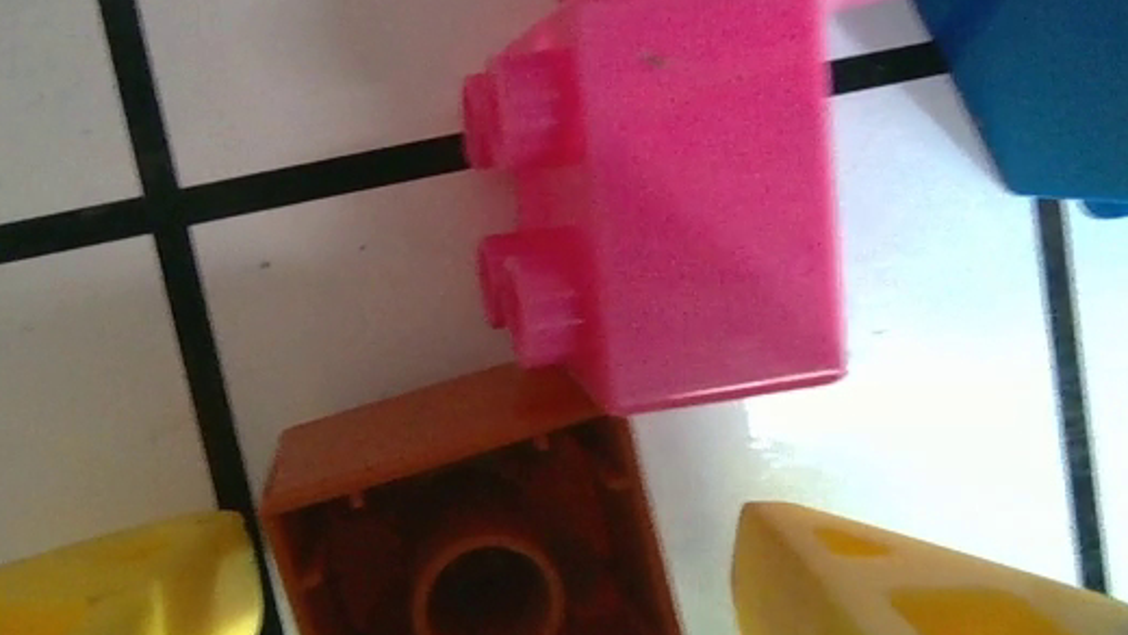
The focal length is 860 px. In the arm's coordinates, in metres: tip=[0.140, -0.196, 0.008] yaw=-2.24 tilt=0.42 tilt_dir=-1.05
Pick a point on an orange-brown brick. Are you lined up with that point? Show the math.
Orange-brown brick: pixel (486, 584)
Where the gripper would land: (483, 542)
Error right in the image: about -0.002 m
Error up in the image: about -0.001 m
Image right, in the arm's axes = (cos(yaw), sin(yaw)) = (cos(-2.24), sin(-2.24)) = (-0.620, -0.784)
Image up, in the arm's axes = (-sin(yaw), cos(yaw)) = (0.784, -0.620)
Move = error right * image right + error up * image up = -0.002 * (-0.620, -0.784) + (-0.001) * (0.784, -0.620) = (0.000, 0.002) m
Target = tip + move = (0.140, -0.196) + (0.000, 0.002) = (0.140, -0.194) m
Distance to move = sqrt(0.000^2 + 0.002^2) = 0.002 m
Lined up (within 0.02 m)? 0.002 < 0.02, so yes
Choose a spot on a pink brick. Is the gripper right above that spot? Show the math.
Pink brick: pixel (680, 204)
Where the gripper would land: (483, 542)
Error right in the image: about 0.009 m
Error up in the image: about 0.038 m
Image right, in the arm's axes = (cos(yaw), sin(yaw)) = (cos(-2.24), sin(-2.24)) = (-0.620, -0.784)
Image up, in the arm's axes = (-sin(yaw), cos(yaw)) = (0.784, -0.620)
Move = error right * image right + error up * image up = 0.009 * (-0.620, -0.784) + 0.038 * (0.784, -0.620) = (0.024, -0.031) m
Target = tip + move = (0.140, -0.196) + (0.024, -0.031) = (0.164, -0.227) m
Distance to move = sqrt(0.024^2 + (-0.031)^2) = 0.039 m
Lined up (within 0.02 m)? 0.039 >= 0.02, so no
